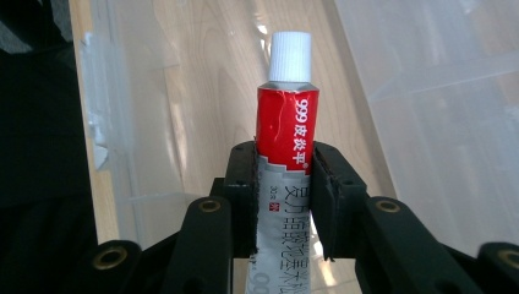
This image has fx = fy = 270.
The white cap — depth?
roughly 3.6 in
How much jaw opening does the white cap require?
roughly 0.5 in
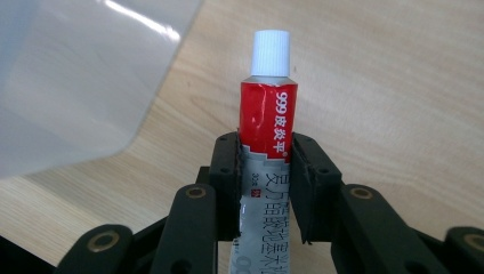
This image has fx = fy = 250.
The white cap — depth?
roughly 3.6 in
